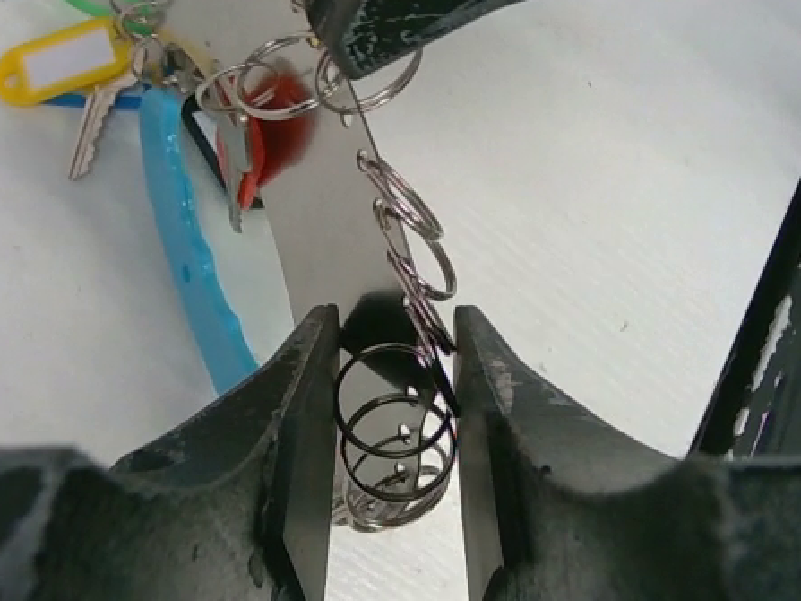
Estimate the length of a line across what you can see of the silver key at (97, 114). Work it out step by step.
True size ≈ 3.4 cm
Edge pixels: (68, 170), (116, 79)
Size in pixels = √((116 − 68)² + (170 − 79)²) = 103 px
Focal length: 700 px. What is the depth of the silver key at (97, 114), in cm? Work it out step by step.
Depth = focal length × true size / size in pixels = 700 × 3.4 / 103 = 23.1 cm
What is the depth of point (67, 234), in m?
0.223
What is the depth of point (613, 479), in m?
0.064
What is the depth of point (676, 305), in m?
0.279
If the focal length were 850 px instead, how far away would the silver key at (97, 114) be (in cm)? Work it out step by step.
Depth = focal length × true size / size in pixels = 850 × 3.4 / 103 = 28.1 cm
